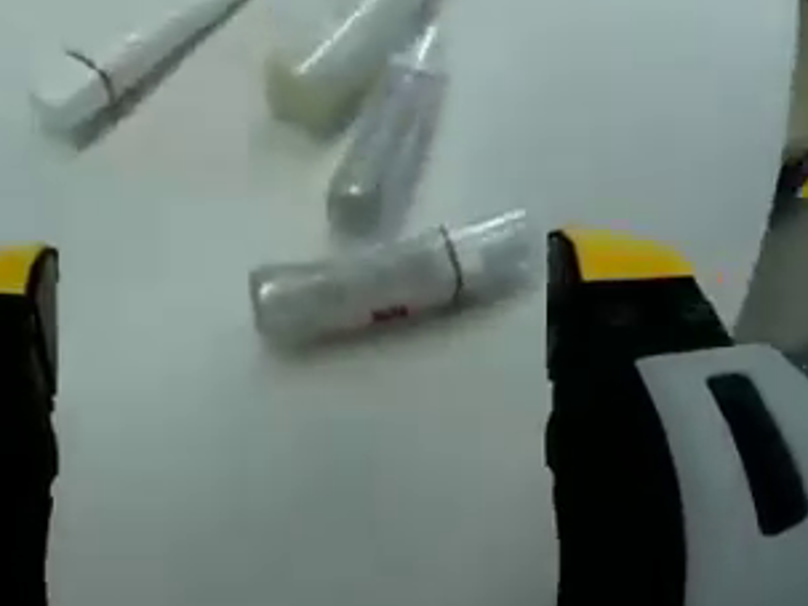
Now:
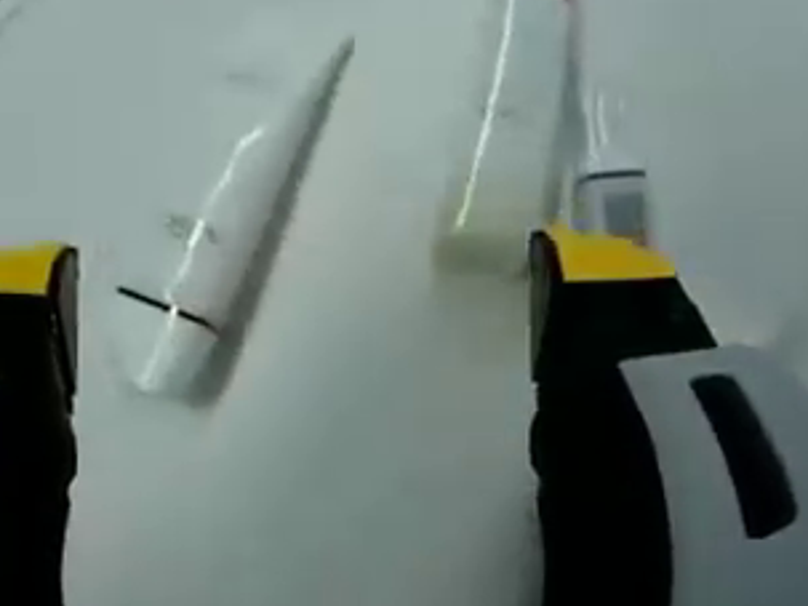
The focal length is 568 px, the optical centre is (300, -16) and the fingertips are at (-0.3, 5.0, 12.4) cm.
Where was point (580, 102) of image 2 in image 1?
[418, 31]
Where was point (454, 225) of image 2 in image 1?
[295, 71]
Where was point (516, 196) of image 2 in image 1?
[345, 67]
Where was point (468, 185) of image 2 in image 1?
[309, 44]
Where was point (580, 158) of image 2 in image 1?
[396, 54]
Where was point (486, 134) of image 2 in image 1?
[343, 30]
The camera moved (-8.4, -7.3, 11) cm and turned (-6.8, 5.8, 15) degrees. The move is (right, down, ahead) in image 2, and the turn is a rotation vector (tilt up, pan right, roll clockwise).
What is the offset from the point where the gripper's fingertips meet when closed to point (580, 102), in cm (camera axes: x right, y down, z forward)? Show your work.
Match in image 1: (418, 31)
Lens distortion: too large to triangulate
Depth ≈ 21.5 cm
Right of the camera ≈ 11.8 cm
Down from the camera ≈ 5.0 cm
Offset = (right, down, depth) − fingertips = (11.8, 5.0, 21.5) − (-0.3, 5.0, 12.4) = (12.1, 0.0, 9.1) cm
Is that point where the fingertips would close? no
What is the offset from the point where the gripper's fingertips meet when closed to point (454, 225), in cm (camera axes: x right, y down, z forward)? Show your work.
Match in image 1: (295, 71)
Lens distortion: too large to triangulate
Depth ≈ 17.5 cm
Right of the camera ≈ 5.2 cm
Down from the camera ≈ 8.2 cm
Offset = (right, down, depth) − fingertips = (5.2, 8.2, 17.5) − (-0.3, 5.0, 12.4) = (5.5, 3.2, 5.1) cm
Is that point where the fingertips would close? no
